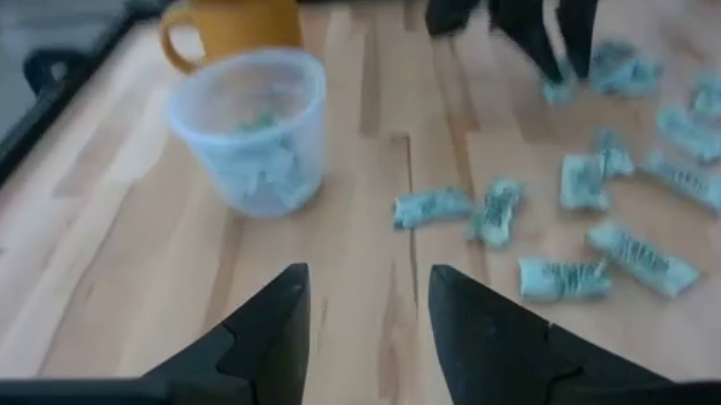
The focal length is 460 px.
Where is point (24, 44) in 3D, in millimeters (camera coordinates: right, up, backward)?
(-2120, 996, -2750)

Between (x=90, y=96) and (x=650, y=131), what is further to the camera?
(x=90, y=96)

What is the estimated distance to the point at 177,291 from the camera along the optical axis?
29.5cm

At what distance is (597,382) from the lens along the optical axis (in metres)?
0.059

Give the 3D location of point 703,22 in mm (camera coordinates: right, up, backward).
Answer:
(332, 175, -469)

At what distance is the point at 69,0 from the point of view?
317.6 cm

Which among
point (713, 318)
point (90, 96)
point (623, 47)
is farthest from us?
point (90, 96)

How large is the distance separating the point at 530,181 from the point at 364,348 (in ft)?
0.565

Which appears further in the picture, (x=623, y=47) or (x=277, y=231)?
(x=623, y=47)

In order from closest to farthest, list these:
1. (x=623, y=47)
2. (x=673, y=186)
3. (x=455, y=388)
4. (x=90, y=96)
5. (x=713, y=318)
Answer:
(x=455, y=388)
(x=713, y=318)
(x=673, y=186)
(x=623, y=47)
(x=90, y=96)

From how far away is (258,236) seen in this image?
0.322 metres

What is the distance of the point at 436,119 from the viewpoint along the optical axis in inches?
15.69

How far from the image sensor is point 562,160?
1.148 feet

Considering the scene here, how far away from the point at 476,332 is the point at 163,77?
0.504m

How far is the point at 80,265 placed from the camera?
31.6cm

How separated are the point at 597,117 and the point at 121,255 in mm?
381

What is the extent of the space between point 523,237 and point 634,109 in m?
0.171

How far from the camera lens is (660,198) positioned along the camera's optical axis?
0.316 metres

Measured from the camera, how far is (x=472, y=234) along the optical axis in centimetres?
30.3

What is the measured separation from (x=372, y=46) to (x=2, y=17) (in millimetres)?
3797

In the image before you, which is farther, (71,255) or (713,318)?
(71,255)

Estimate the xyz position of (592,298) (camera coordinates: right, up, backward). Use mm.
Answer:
(130, -54, -268)

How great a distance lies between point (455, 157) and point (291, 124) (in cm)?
14.5
